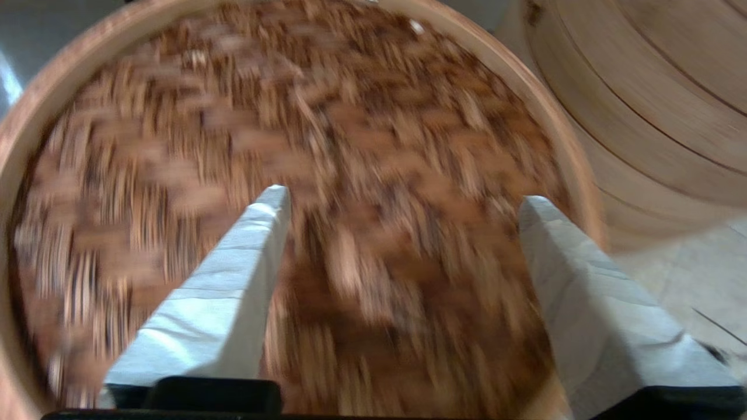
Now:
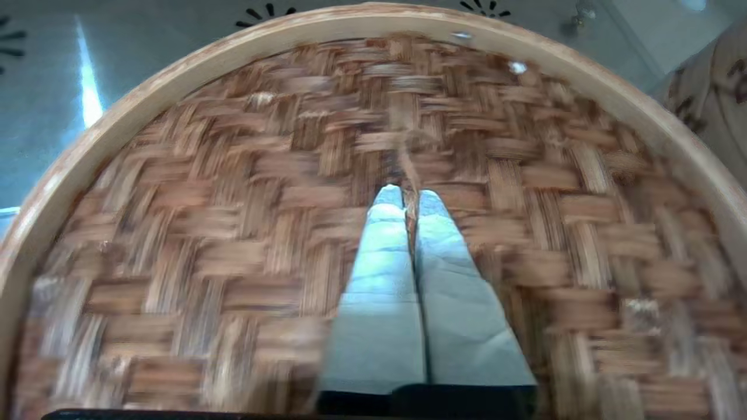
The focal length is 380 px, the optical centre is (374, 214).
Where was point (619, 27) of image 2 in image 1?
out of view
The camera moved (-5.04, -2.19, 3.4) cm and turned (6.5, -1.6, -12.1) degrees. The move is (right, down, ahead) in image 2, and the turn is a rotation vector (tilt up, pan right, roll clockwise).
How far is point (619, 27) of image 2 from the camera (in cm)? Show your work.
Match in image 1: out of view, so can't triangulate
Depth by eye ≈ 46.0 cm
